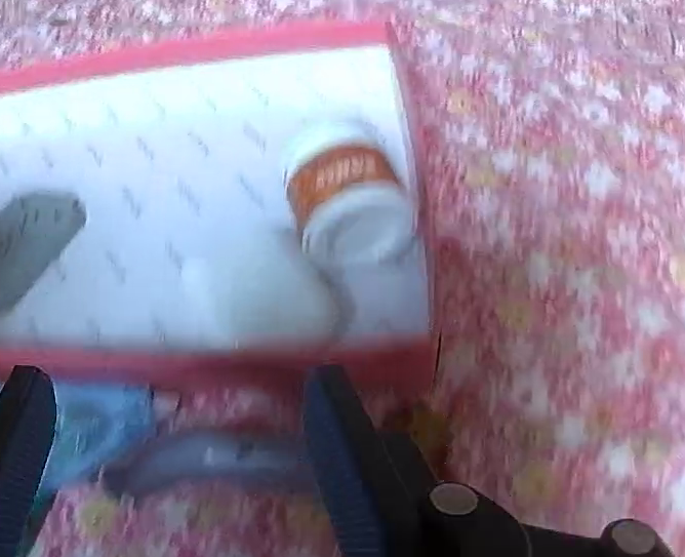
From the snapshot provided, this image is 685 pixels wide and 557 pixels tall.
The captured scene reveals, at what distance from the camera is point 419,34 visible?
0.31 meters

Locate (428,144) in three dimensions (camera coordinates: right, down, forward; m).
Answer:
(0.038, -0.056, 0.265)

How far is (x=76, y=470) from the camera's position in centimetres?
17.6

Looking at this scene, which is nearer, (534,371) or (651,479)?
(651,479)

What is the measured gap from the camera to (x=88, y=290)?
23.4cm

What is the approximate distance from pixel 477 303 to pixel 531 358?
0.03 metres

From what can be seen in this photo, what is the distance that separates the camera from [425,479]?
0.289 ft

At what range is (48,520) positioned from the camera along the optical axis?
0.590 feet

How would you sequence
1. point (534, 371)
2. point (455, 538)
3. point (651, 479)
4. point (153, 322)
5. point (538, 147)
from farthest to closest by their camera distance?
point (538, 147) → point (153, 322) → point (534, 371) → point (651, 479) → point (455, 538)

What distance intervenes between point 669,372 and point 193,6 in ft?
1.23

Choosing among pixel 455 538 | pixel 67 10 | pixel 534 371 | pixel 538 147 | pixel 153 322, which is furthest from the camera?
pixel 67 10

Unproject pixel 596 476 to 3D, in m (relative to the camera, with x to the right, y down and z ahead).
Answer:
(0.079, 0.059, 0.174)

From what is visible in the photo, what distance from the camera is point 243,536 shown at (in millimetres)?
177

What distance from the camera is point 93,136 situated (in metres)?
0.29

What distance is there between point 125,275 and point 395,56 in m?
0.15

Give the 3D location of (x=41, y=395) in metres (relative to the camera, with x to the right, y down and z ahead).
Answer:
(-0.052, 0.022, 0.101)

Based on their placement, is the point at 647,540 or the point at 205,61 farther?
the point at 205,61

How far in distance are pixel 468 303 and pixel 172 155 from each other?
15.0 cm

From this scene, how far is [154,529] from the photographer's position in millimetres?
179

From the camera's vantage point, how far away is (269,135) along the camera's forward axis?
28.1cm

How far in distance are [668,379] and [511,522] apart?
0.13 meters

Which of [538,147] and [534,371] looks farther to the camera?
[538,147]

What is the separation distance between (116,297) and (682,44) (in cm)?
32.1
